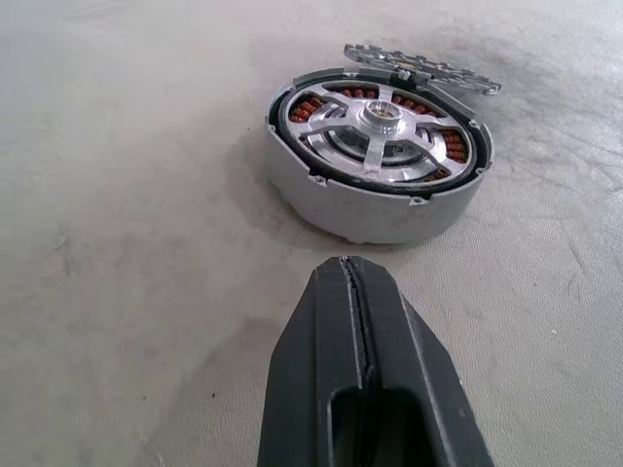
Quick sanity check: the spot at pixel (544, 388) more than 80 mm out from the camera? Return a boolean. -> true
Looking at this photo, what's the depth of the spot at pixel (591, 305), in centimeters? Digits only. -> 13
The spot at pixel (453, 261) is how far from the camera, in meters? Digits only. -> 0.13
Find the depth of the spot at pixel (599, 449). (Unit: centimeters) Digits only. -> 9
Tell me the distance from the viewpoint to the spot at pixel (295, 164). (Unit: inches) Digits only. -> 5
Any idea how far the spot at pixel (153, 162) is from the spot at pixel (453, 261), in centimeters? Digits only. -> 12
